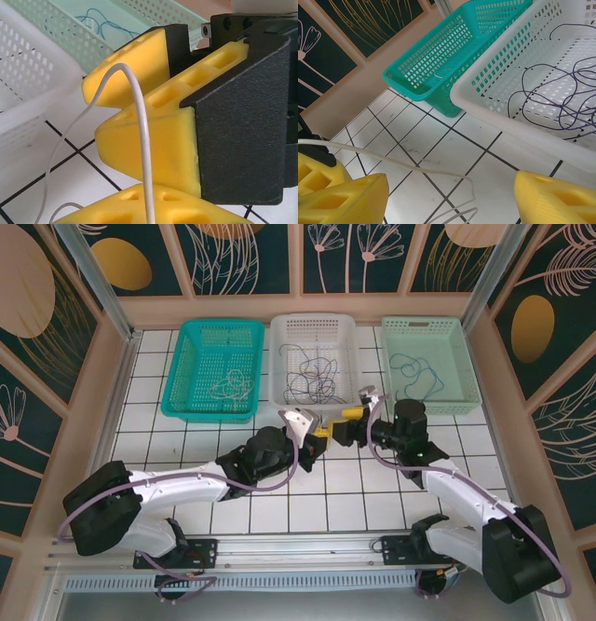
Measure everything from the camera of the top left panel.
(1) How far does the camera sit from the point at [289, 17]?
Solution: It's roughly 10.0 cm from the lens.
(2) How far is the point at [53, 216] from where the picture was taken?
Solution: Approximately 26.3 cm.
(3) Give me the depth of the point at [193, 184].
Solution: 8.4 cm from the camera.
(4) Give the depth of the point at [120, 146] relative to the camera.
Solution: Approximately 9.1 cm.
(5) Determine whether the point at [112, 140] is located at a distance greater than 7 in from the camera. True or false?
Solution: False
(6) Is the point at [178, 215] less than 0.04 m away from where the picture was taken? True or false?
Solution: False
